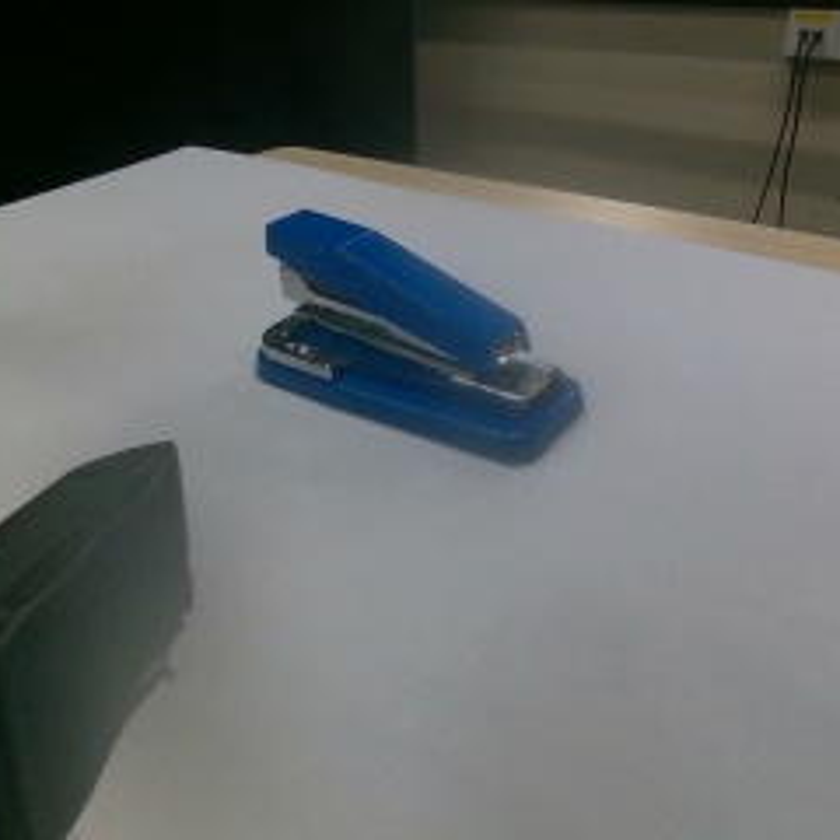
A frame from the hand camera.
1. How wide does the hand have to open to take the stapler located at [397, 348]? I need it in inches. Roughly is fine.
2 inches.
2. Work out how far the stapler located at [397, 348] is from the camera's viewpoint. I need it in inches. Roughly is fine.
11 inches.
